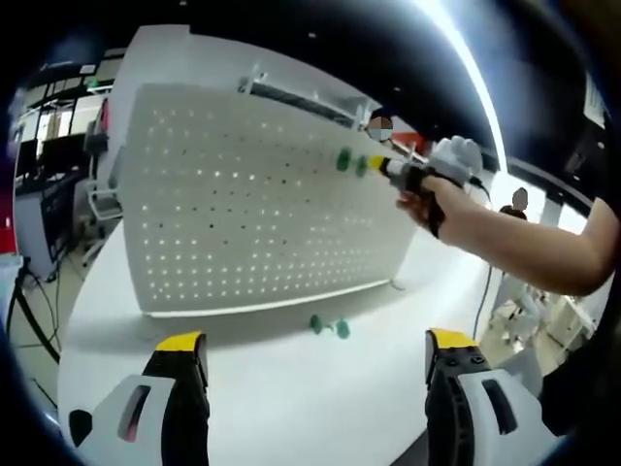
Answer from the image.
[request] What distance is the surface at (418, 133) from the camera at, in inches? Tell me briefly.
[reply] Depth: 157 in.
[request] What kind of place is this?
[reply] An indoor office or lab workspace
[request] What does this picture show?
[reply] A wide-angle view from a gripper shows a white board full of holes standing on a white table, with a person's arm reaching in from the right holding a handheld device near green pieces on the board.
[request] How far from the camera would you say the surface at (349, 131) is, in inches? Tell me briefly.
[reply] I'd say 13 in.
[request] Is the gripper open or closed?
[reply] The gripper is open.
